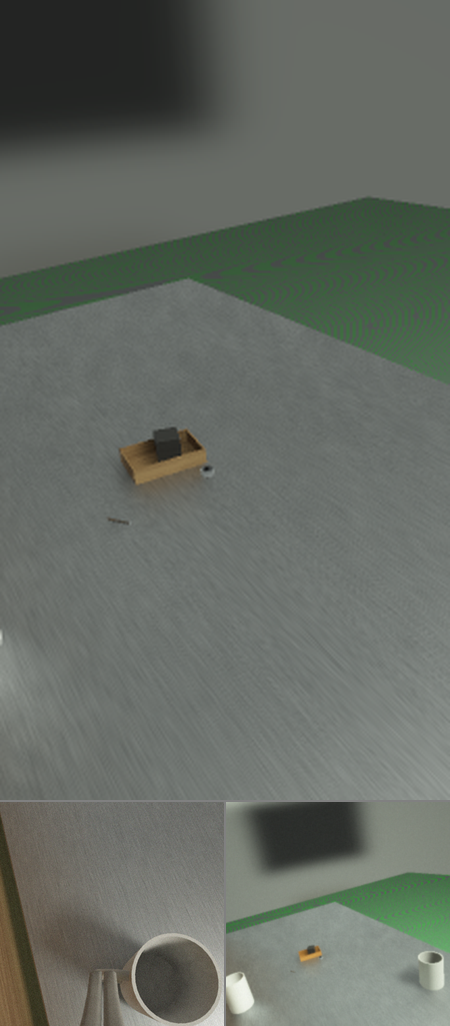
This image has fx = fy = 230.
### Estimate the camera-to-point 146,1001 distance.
297 mm.

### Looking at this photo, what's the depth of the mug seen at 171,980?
307 mm.

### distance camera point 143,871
361 mm.

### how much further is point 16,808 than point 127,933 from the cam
58 mm.

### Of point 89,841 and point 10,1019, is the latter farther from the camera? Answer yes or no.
No.

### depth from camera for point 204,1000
218 mm.

